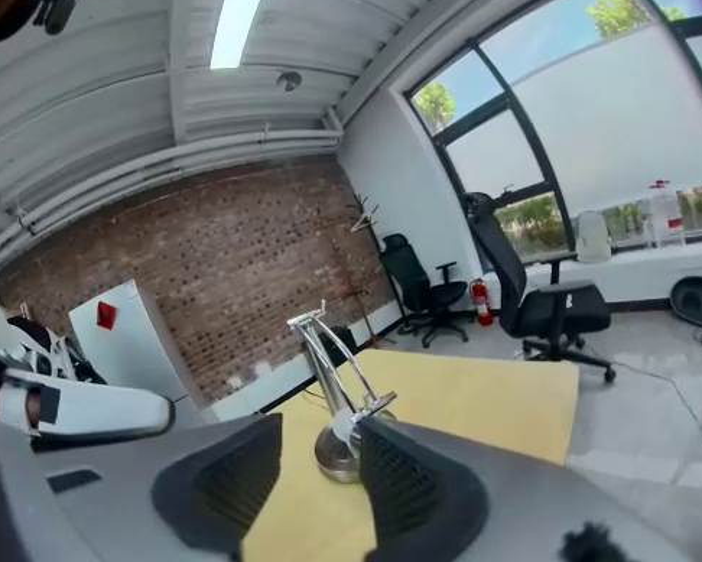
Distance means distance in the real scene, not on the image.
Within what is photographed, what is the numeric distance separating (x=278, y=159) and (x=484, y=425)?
294.9 centimetres

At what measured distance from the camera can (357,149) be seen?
2.685 metres

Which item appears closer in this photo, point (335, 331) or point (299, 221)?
point (335, 331)

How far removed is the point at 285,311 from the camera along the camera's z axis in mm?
2161

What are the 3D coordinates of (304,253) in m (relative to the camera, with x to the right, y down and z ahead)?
(-0.518, -0.313, 2.393)

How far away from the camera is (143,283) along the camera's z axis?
144.8 centimetres

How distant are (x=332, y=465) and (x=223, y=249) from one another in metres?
2.140

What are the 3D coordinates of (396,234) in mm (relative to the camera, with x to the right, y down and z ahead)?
(506, -513, 2419)

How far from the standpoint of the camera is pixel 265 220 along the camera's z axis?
2201mm

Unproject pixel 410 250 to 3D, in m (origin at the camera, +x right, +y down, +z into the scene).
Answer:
(0.691, -0.353, 2.512)

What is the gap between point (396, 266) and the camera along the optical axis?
90.91 inches

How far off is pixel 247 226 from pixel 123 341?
1.559m

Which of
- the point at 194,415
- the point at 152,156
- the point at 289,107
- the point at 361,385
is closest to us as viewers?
the point at 361,385

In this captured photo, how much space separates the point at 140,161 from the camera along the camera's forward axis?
1232 mm

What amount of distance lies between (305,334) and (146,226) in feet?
7.573

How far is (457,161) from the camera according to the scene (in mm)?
2169

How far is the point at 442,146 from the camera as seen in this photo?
2185mm

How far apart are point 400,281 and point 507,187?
1.434m

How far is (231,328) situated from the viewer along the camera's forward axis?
183.6cm

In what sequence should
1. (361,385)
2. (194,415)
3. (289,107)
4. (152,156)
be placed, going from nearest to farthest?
(361,385) < (194,415) < (152,156) < (289,107)

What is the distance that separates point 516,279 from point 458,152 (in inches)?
68.53

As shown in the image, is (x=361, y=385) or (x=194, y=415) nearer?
(x=361, y=385)

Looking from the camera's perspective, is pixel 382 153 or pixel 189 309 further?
pixel 382 153
